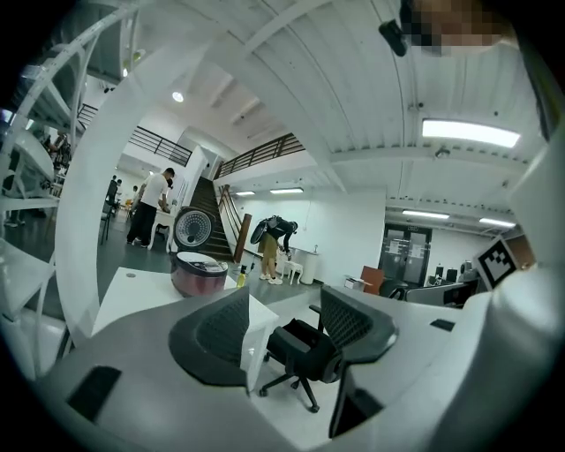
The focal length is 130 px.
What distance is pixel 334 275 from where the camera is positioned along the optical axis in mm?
2907

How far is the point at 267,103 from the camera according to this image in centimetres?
122.0

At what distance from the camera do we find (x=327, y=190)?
3.570m

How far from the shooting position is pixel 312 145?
1.834m

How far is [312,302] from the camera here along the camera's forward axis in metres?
2.571

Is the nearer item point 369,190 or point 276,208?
point 369,190

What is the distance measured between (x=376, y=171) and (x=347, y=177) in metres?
0.674

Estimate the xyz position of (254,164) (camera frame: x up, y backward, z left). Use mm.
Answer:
(1797, -3796, 946)

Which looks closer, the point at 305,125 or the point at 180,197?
the point at 305,125

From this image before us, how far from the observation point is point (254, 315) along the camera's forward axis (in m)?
0.613

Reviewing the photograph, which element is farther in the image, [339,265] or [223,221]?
[223,221]

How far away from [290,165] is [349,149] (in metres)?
1.279

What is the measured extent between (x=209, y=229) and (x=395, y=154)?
2.527 metres

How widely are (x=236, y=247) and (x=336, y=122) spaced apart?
3.305 meters

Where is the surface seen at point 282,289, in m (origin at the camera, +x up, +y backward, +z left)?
(-1.202, -2.280, 0.052)

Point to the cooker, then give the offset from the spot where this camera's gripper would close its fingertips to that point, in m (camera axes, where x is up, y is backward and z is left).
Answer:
(199, 274), offset (-0.172, -0.397, 0.392)

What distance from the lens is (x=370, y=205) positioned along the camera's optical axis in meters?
2.827

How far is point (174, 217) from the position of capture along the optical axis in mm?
2201
